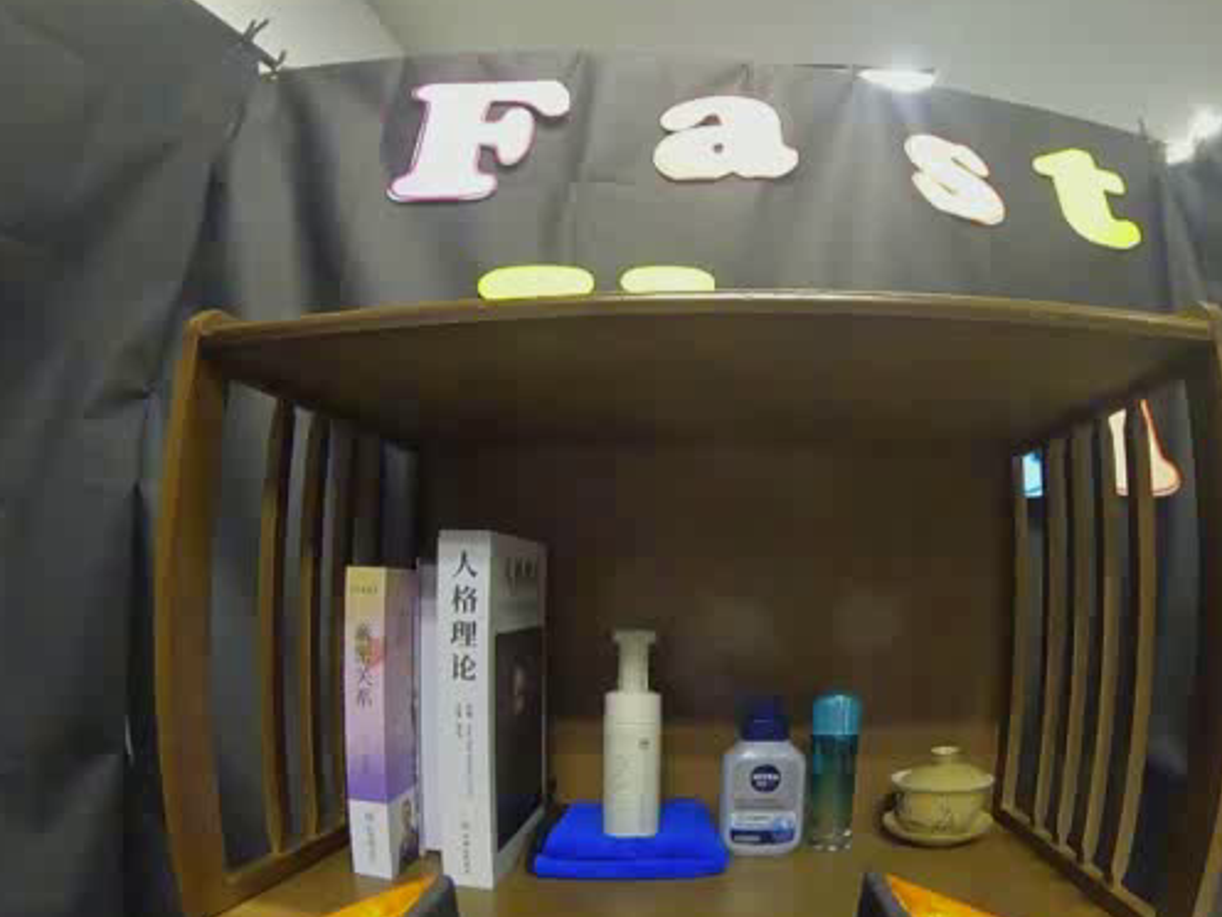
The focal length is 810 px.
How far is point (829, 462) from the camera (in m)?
0.69
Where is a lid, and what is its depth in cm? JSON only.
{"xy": [944, 775], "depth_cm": 57.8}
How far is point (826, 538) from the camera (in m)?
0.69
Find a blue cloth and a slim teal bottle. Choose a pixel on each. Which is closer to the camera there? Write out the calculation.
Blue cloth: at (585, 854), depth ~ 51.9 cm
Slim teal bottle: at (836, 718), depth ~ 57.7 cm
Compare the depths: 51.9 < 57.7
Closer to the camera: blue cloth
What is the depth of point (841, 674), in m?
0.68
